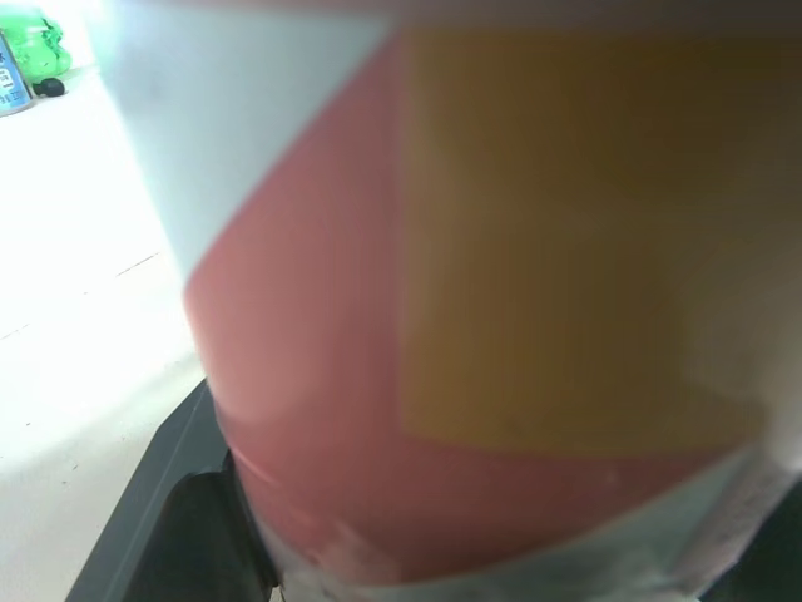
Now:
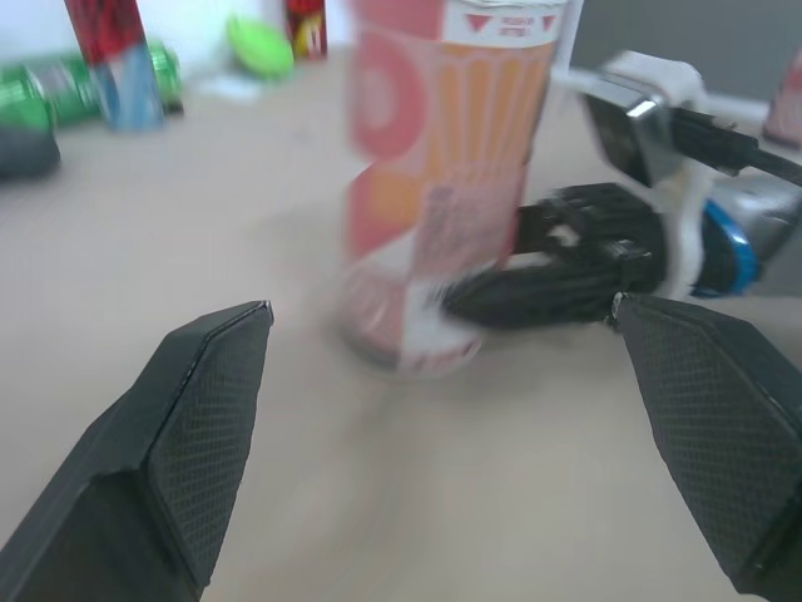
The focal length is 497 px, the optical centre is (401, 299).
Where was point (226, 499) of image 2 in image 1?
on the gripper
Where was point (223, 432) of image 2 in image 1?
on the gripper
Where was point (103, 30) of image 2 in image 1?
out of view
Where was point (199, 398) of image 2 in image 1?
on the gripper
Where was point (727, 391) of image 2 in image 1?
out of view
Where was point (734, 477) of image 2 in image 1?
on the gripper
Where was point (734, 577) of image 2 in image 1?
on the gripper
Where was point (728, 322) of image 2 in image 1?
on the gripper
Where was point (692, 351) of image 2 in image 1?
on the gripper
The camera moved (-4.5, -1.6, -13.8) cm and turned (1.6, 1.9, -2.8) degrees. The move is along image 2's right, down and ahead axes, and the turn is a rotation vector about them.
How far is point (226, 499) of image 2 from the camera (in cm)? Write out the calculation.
In image 1: it moves with the camera, so can't triangulate
Depth by eye ≈ 7.3 cm
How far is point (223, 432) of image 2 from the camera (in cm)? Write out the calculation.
In image 1: it moves with the camera, so can't triangulate
Depth by eye ≈ 7.3 cm
